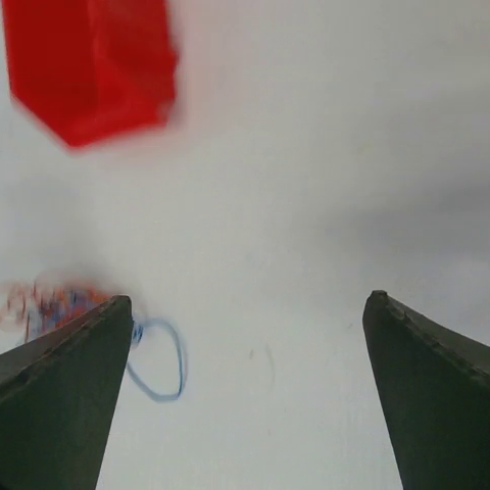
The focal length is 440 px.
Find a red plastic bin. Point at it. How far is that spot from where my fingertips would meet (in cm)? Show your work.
Where the fingertips would meet: pixel (248, 301), depth ~ 14.9 cm
Red plastic bin: pixel (78, 61), depth ~ 40.7 cm
Ahead = object depth - fingertip depth = 40.7 - 14.9 = 25.8 cm
Right of the fingertips ~ -16.0 cm
Down from the fingertips ~ -19.2 cm
Distance = sqrt(ahead**2 + right**2 + down**2) = sqrt(25.8**2 + (-16.0)**2 + (-19.2)**2) = 35.9 cm
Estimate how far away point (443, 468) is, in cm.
9.0
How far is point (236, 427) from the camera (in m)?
0.356
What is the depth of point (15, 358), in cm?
9.1
